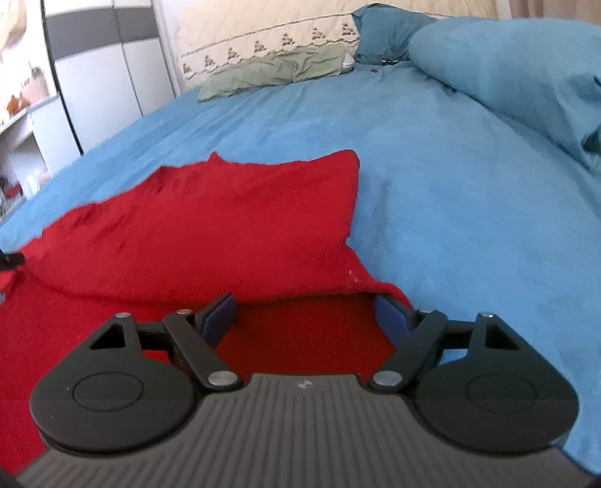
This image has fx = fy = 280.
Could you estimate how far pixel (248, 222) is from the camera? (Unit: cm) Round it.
It's roughly 19 cm from the lens.
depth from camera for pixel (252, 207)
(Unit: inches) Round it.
Roughly 8 in from the viewpoint.
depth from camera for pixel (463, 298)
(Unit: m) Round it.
It's about 0.12 m away.
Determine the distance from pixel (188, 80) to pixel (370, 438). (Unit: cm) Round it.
Roughly 173 cm in a straight line.
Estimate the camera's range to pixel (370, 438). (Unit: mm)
Roughly 43 mm from the viewpoint.
